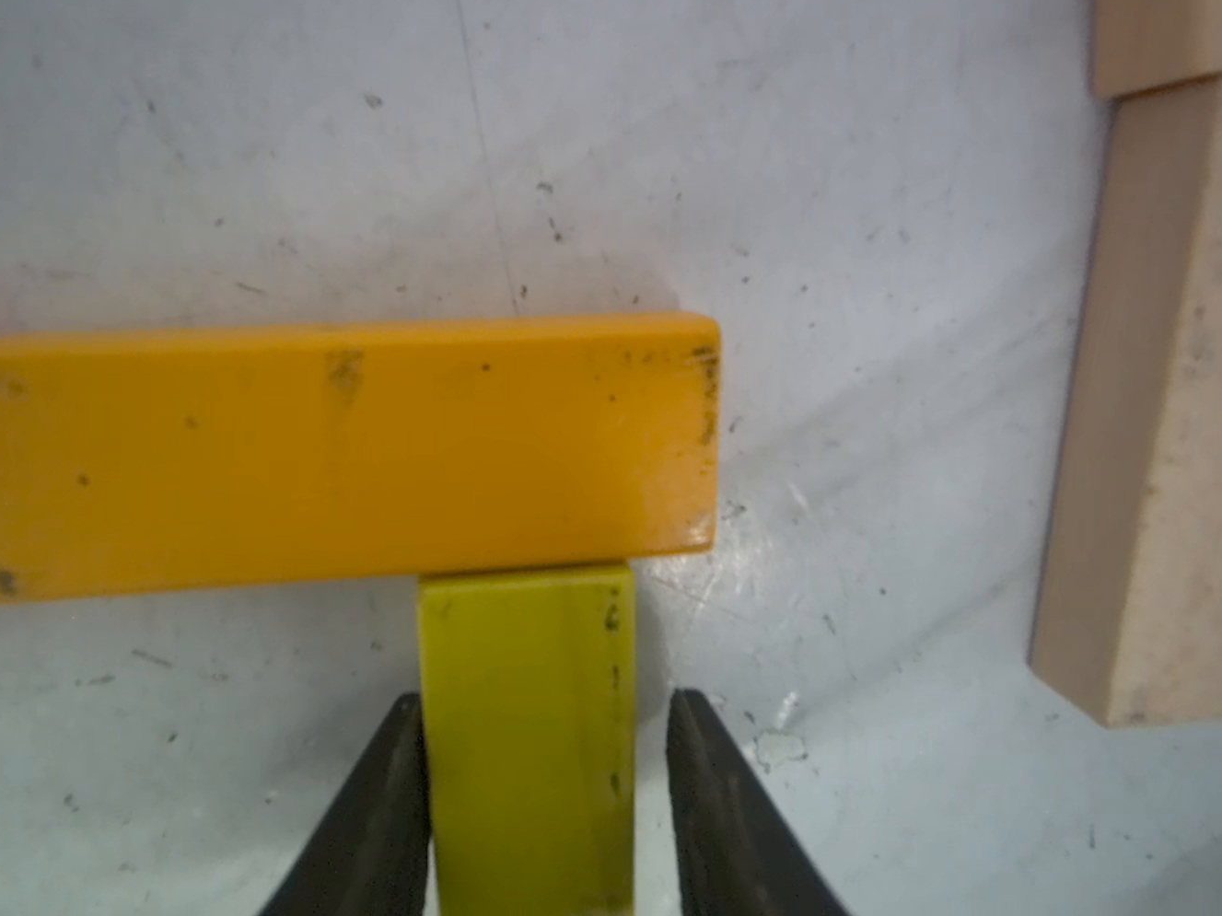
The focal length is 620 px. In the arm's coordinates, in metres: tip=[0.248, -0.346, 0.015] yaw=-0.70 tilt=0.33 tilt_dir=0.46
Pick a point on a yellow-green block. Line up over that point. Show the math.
Yellow-green block: at (526, 719)
Spot straight below the gripper: (535, 717)
Error right in the image ≈ -0.002 m
Error up in the image ≈ 0.009 m
Image right, in the arm's axes = (cos(yaw), sin(yaw)) = (cos(-0.70), sin(-0.70)) = (0.765, -0.644)
Image up, in the arm's axes = (-sin(yaw), cos(yaw)) = (0.644, 0.765)
Move = error right × image right + error up × image up = -0.002 × (0.765, -0.644) + 0.009 × (0.644, 0.765) = (0.004, 0.008) m
New position = tip + move = (0.248, -0.346) + (0.004, 0.008) = (0.252, -0.338) m
Distance to move = √(0.004² + 0.008²) = 0.009 m
Lined up to begin with (within 0.02 m)? 0.009 < 0.02, so yes
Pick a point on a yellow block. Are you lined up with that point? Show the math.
Yellow block: at (330, 452)
Spot straight below the gripper: (535, 717)
Error right in the image ≈ -0.026 m
Error up in the image ≈ 0.043 m
Image right, in the arm's axes = (cos(yaw), sin(yaw)) = (cos(-0.70), sin(-0.70)) = (0.765, -0.644)
Image up, in the arm's axes = (-sin(yaw), cos(yaw)) = (0.644, 0.765)
Move = error right × image right + error up × image up = -0.026 × (0.765, -0.644) + 0.043 × (0.644, 0.765) = (0.008, 0.050) m
New position = tip + move = (0.248, -0.346) + (0.008, 0.050) = (0.256, -0.296) m
Distance to move = √(0.008² + 0.050²) = 0.051 m
Lined up (within 0.02 m)? 0.051 ≥ 0.02, so no
